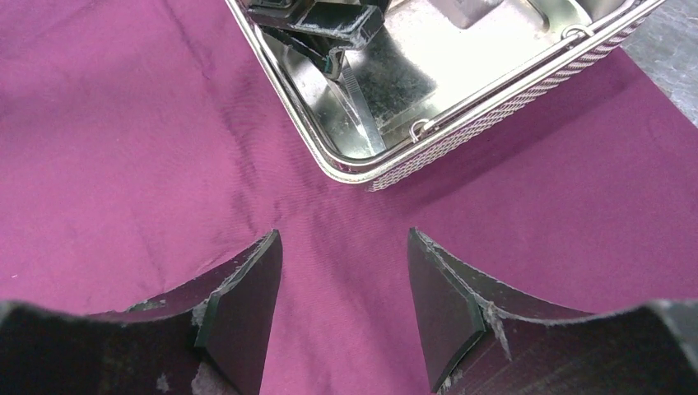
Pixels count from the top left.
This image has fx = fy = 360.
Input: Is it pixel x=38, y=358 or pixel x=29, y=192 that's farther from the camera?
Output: Pixel x=29, y=192 is the more distant one.
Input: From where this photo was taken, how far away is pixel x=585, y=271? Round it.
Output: 24 cm.
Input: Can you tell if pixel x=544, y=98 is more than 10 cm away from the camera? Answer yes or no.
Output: yes
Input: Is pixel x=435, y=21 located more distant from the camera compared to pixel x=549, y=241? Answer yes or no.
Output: yes
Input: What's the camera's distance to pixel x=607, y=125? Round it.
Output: 26 cm.
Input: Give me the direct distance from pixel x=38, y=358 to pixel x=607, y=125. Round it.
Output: I get 33 cm.
